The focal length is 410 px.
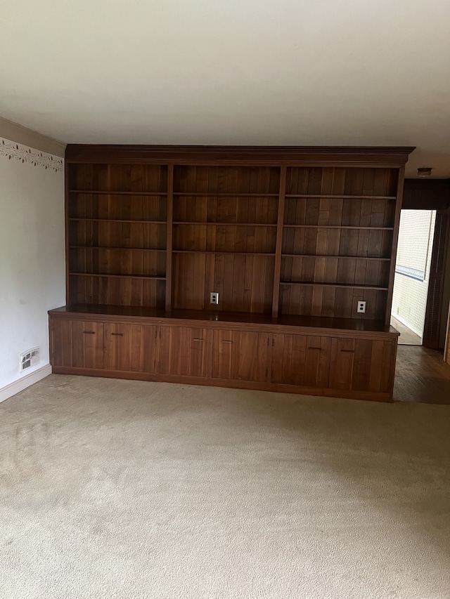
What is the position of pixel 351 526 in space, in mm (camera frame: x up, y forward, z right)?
(-1198, 2160, 669)

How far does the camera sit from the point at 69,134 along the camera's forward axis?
12.5 ft

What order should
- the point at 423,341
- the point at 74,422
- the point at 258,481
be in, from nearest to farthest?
1. the point at 258,481
2. the point at 74,422
3. the point at 423,341

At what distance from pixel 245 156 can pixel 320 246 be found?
4.03 ft

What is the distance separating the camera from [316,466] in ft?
8.96

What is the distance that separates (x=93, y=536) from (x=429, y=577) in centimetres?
158

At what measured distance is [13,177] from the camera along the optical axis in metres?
3.55

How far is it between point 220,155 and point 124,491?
10.4 ft

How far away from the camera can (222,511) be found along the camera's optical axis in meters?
2.24

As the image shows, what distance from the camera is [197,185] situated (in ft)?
14.7

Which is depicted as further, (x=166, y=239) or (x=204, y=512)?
(x=166, y=239)

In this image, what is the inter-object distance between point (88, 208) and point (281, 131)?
2355 millimetres

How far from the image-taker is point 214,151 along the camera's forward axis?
4137mm

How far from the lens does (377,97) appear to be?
255 cm

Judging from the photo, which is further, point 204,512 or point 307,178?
point 307,178

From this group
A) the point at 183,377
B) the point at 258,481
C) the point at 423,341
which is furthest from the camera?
the point at 423,341

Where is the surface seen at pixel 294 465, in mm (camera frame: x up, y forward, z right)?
(-1111, 2730, 466)

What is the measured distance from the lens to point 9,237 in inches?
140

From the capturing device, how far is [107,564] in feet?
6.07

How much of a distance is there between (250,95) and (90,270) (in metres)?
2.89

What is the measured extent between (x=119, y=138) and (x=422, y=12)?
9.69ft

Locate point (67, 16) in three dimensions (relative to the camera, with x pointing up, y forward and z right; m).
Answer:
(1.19, 1.73, -0.66)
